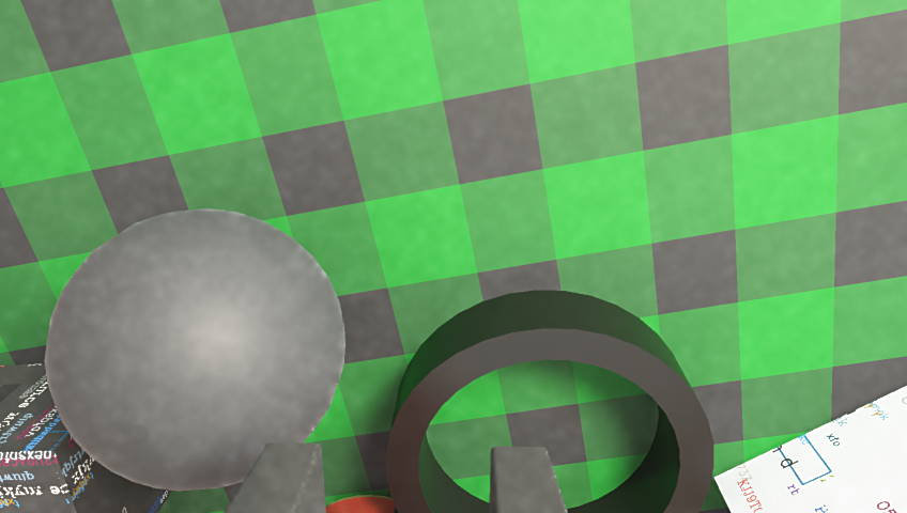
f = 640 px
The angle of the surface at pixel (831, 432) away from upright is 0°.
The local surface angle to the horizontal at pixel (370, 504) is 90°.
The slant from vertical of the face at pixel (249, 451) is 53°.
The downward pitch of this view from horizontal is 68°.
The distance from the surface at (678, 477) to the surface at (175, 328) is 6 inches.
